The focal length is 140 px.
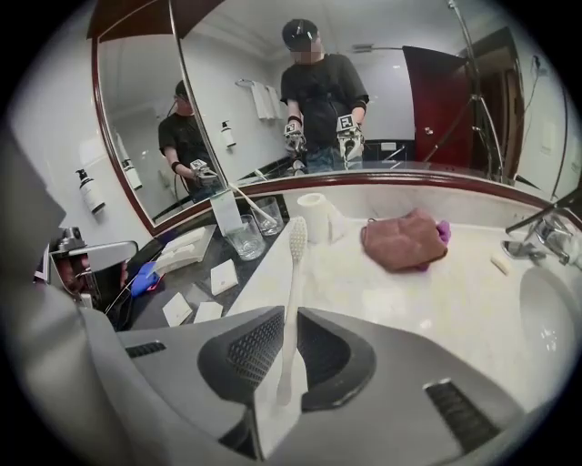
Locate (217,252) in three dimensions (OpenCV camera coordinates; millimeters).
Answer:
(-238, 53, 404)

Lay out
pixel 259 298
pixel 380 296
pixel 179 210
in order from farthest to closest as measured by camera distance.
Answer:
pixel 179 210 → pixel 259 298 → pixel 380 296

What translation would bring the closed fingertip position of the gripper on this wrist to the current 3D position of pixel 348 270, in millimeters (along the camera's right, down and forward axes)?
(115, 14, 142)

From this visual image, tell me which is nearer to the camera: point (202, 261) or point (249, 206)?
point (202, 261)

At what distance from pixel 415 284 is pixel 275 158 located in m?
1.466

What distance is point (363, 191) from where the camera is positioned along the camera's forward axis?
0.306m

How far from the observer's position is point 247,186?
1.411 ft

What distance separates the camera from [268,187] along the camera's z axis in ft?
1.314

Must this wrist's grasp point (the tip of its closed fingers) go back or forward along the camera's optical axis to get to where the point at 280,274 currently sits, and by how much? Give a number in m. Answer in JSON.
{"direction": "forward", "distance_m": 0.175}

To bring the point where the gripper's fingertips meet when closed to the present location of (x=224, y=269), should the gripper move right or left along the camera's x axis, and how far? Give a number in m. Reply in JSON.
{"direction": "left", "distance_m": 0.162}

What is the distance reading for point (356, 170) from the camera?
297 mm

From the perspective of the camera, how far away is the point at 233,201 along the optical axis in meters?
0.429

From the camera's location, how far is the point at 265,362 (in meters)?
0.071

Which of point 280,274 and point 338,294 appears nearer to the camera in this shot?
point 338,294

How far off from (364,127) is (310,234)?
7.641ft

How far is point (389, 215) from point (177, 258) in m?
0.636

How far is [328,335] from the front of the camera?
0.063m

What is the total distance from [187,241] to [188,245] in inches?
2.25

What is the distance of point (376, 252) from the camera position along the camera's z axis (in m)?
0.243

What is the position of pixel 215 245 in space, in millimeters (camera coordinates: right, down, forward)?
(-266, 32, 440)

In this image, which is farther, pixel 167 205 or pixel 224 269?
pixel 167 205

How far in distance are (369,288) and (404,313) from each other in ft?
0.228

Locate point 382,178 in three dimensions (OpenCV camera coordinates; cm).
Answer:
(20.8, -13.2, 27.1)

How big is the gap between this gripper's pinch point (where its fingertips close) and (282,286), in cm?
15.7

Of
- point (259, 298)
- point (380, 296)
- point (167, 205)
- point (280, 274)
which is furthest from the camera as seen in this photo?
point (167, 205)

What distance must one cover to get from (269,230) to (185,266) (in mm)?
311

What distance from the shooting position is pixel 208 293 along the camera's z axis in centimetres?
27.8
